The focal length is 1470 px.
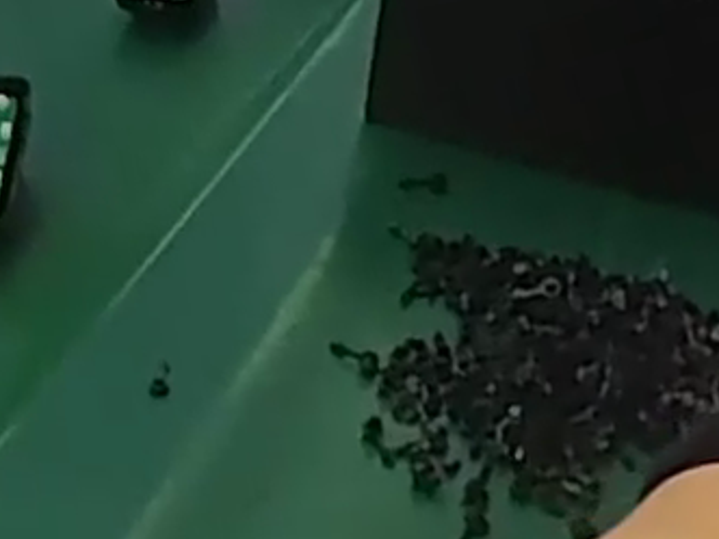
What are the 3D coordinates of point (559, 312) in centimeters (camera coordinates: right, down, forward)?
(6.5, 1.4, 48.4)

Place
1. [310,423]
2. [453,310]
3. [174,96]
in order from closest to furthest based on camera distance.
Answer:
1. [310,423]
2. [453,310]
3. [174,96]

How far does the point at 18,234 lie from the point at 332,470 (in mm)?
146

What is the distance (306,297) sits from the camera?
485 millimetres

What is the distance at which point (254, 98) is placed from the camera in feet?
2.055

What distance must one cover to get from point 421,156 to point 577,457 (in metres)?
0.163

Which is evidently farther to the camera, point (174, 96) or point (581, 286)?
point (174, 96)

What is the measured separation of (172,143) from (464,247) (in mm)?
150

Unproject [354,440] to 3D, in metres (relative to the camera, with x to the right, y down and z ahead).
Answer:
(-0.002, 0.051, 0.440)

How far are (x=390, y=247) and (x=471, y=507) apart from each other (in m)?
0.117

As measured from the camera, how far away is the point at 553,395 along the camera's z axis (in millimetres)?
455

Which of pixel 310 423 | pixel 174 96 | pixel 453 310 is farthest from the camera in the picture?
pixel 174 96

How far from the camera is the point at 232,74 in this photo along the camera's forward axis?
2.064 ft

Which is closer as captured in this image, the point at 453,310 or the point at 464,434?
the point at 464,434

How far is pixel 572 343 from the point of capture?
47.1 cm

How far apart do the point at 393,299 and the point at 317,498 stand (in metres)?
0.095

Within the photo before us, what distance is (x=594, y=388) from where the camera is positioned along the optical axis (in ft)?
1.497

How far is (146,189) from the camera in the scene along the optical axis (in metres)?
0.584

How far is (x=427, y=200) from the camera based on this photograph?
53.9 centimetres

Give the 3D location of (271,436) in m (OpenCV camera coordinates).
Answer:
(-0.026, 0.050, 0.438)

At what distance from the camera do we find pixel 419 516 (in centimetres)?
42.4

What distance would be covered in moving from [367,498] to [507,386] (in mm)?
62

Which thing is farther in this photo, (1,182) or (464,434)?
(1,182)
